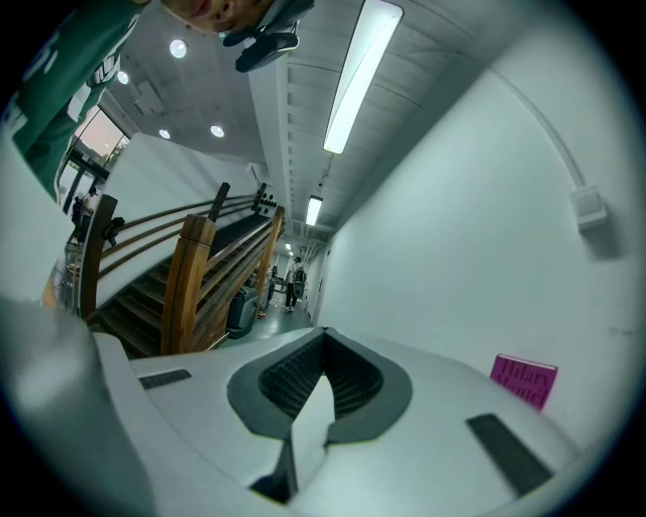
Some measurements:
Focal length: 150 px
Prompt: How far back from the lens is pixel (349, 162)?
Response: About 168.5 centimeters.

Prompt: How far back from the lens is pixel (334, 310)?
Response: About 201.3 centimeters.

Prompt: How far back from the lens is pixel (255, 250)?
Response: About 222.6 centimeters.

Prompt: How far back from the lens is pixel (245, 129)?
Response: About 186.7 centimeters.

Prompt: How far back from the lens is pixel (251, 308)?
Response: About 214.9 centimeters.

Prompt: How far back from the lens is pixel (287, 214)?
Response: About 328.6 centimeters.

